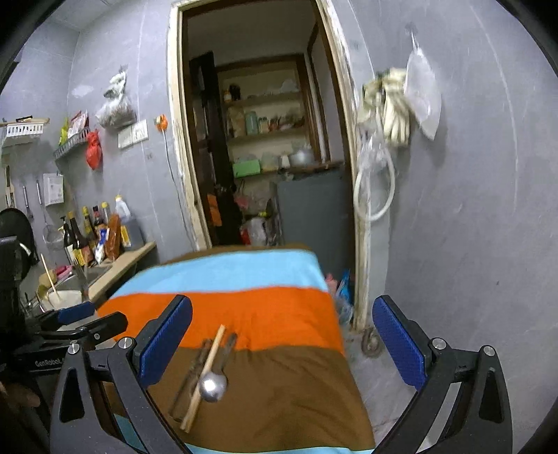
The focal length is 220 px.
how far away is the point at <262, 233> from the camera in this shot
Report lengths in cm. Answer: 181.8
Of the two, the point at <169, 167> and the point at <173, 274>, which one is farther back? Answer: point at <169, 167>
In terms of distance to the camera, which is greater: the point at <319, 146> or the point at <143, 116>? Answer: point at <319, 146>
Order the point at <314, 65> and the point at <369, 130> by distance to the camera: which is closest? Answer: point at <369, 130>
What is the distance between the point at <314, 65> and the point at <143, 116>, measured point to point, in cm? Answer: 158.8
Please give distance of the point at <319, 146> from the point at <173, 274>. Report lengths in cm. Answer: 177.0
